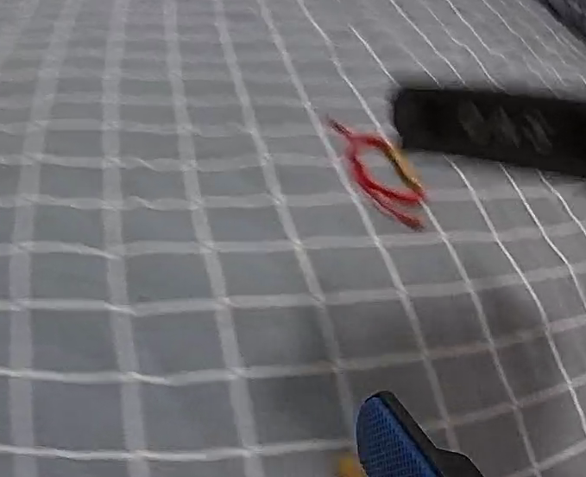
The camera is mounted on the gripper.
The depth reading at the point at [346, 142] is 382 mm.
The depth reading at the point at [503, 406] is 262 mm.
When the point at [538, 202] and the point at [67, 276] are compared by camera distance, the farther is the point at [538, 202].
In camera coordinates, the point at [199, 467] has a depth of 208 mm.
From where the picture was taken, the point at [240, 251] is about 288 mm away.
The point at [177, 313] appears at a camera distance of 253 mm.
